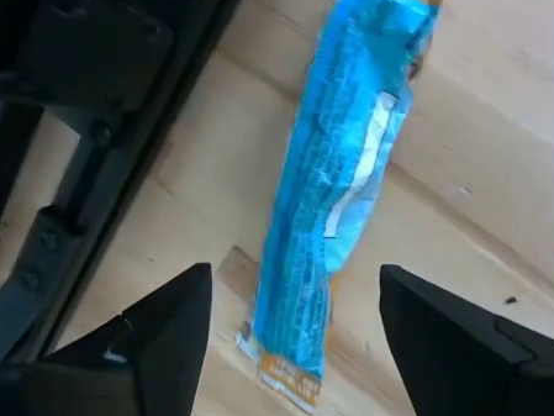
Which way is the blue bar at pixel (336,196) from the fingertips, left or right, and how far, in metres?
0.012 metres right

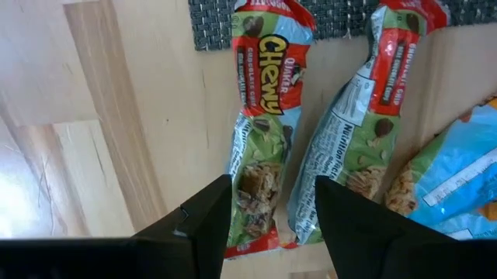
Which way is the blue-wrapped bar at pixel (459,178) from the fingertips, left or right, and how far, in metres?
0.088 metres right

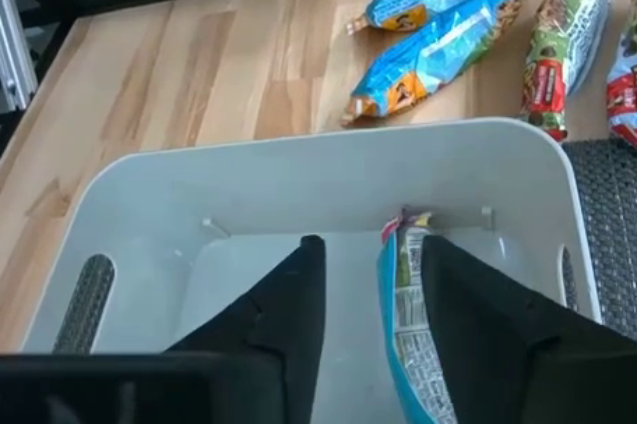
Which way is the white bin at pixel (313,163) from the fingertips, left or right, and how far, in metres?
0.022 metres left

